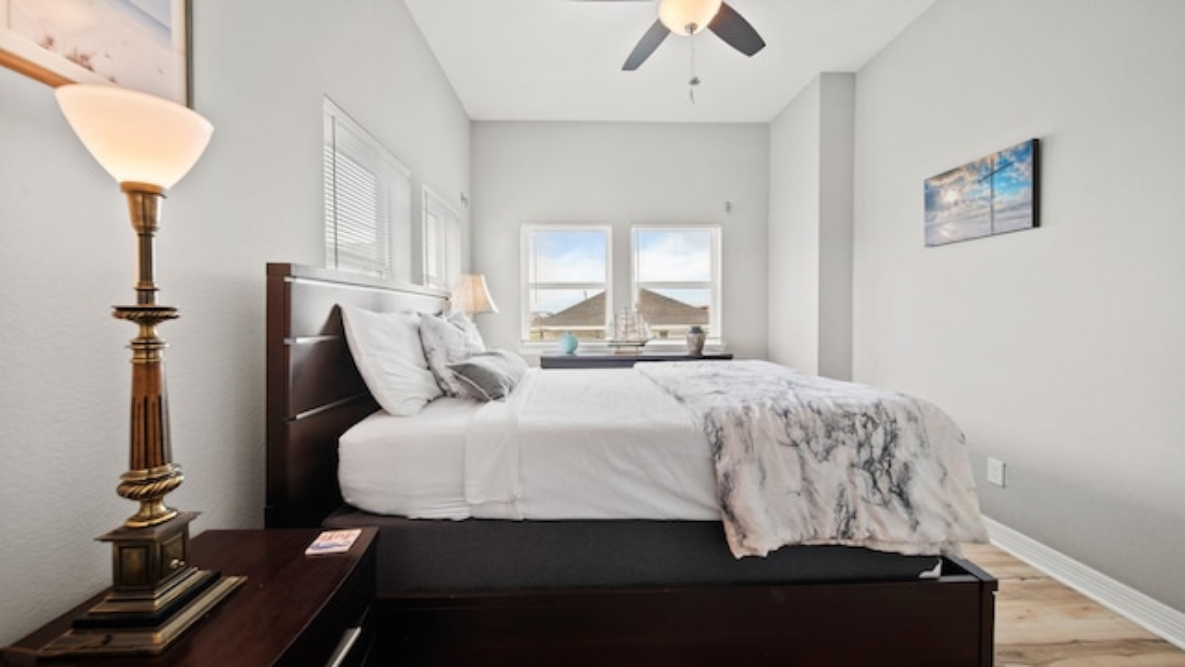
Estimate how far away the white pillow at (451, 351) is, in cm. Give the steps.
Edge pixels: (451, 317), (451, 396)
Actual span ≈ 33.6 cm
Apparent span = 396 - 317 = 79 px
Focal length ≈ 460 px
Depth = focal length * actual span / apparent span = 460 * 33.6 / 79 = 195.6 cm
